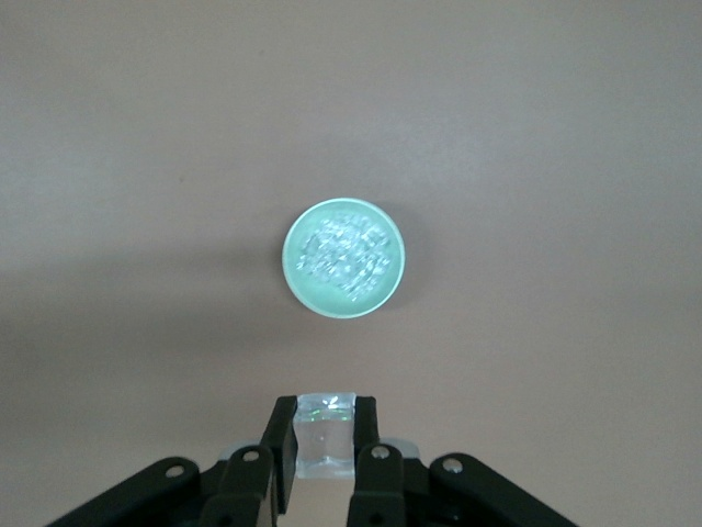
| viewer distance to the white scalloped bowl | not found |
